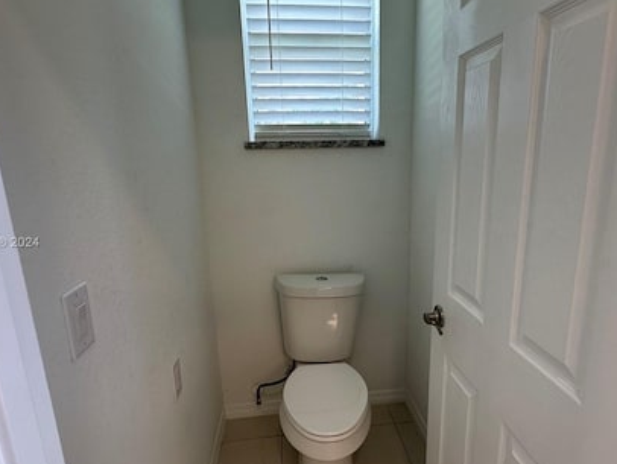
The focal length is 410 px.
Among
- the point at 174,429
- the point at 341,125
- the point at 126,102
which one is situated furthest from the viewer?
the point at 341,125

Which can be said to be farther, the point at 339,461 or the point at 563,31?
the point at 339,461

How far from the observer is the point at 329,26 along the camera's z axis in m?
1.78

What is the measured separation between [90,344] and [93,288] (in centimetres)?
11

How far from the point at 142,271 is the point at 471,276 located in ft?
2.74

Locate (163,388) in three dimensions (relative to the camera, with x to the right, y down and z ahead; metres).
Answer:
(-0.41, 0.45, 1.18)

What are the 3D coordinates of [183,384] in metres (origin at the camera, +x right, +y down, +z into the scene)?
(-0.42, 0.51, 1.38)

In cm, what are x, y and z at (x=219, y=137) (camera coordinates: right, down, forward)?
(-38, -40, 180)

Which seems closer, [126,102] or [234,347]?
[126,102]

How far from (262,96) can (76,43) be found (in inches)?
42.1

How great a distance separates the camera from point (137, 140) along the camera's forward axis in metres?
1.10

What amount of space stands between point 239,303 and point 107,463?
3.82ft

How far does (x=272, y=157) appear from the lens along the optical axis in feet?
5.99

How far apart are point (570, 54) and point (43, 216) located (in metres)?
0.86

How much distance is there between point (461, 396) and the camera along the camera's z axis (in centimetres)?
104

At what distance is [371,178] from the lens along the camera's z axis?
1863mm

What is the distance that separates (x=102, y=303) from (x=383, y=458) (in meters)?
1.49

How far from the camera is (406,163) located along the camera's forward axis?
6.10 feet

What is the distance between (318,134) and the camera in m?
1.87

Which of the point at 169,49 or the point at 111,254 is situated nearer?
the point at 111,254

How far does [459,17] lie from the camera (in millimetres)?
966

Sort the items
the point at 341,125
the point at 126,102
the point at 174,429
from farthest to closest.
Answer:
the point at 341,125
the point at 174,429
the point at 126,102

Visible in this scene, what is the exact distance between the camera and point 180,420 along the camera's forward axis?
1.33 m
